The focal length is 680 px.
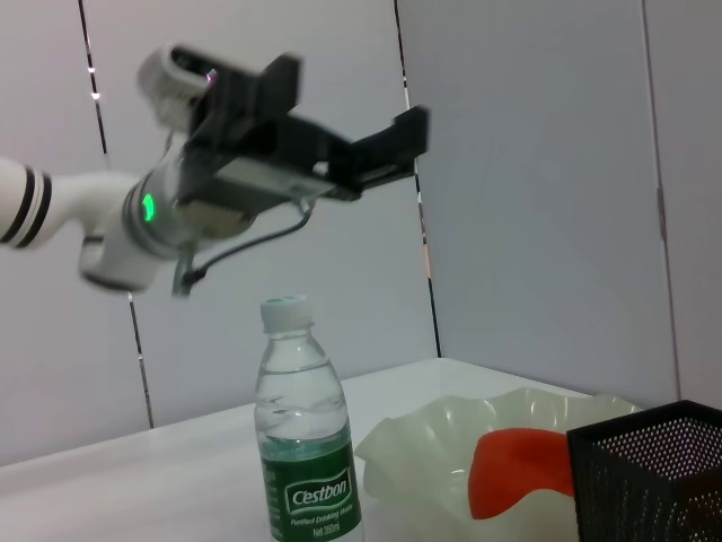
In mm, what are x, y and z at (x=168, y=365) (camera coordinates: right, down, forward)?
(-253, 118, 869)

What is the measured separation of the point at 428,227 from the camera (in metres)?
0.981

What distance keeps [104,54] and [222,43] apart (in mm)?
143

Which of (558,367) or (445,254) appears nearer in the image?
(558,367)

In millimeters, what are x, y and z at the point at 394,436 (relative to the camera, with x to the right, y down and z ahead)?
(20, 128, 532)

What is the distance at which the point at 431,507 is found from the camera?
1.315 ft

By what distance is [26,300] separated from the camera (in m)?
0.800

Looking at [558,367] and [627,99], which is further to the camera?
[558,367]

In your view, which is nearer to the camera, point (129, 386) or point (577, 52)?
point (577, 52)

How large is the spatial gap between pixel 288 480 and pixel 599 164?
1.456 feet

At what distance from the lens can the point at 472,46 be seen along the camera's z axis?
0.825m

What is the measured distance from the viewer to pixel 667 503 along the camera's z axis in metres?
0.264

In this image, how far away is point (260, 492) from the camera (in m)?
0.588

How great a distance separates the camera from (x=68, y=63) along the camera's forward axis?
2.639 feet

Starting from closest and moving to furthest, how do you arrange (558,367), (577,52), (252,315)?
(577,52) → (558,367) → (252,315)

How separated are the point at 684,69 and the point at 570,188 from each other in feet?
0.559

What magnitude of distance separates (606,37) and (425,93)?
323 mm

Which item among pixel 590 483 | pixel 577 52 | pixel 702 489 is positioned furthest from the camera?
pixel 577 52

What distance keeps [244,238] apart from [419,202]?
260mm

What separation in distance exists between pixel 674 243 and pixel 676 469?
0.322 m

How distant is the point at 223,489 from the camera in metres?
0.608

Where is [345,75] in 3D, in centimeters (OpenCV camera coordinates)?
(-3.1, -27.0, 93.8)

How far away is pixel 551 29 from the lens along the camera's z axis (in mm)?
706
